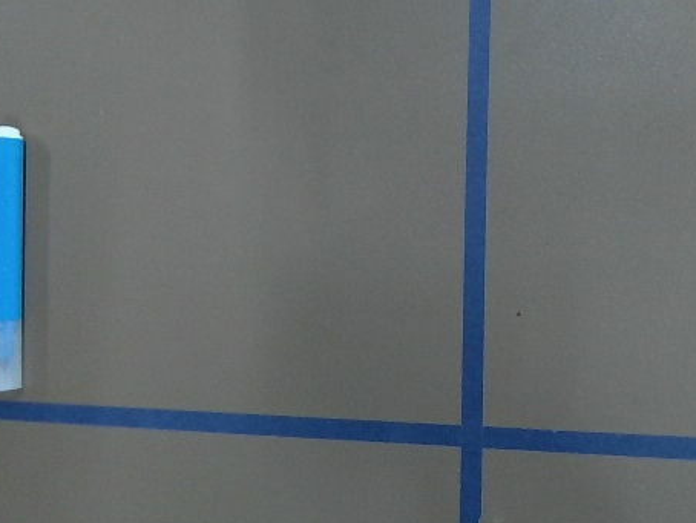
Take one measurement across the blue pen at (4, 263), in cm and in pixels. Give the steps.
Actual size ≈ 13.6 cm
Edge pixels: (3, 392), (7, 126)
Size in the image = √((7 - 3)² + (392 - 126)²) = 266 px
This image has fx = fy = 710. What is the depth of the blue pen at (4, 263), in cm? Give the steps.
Depth = focal length · actual size / size in the image = 710 · 13.6 / 266 = 36.3 cm
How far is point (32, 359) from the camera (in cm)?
36.5
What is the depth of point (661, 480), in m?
0.32
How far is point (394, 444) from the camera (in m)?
0.34
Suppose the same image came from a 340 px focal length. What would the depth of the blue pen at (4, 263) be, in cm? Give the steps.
Depth = focal length · actual size / size in the image = 340 · 13.6 / 266 = 17.4 cm
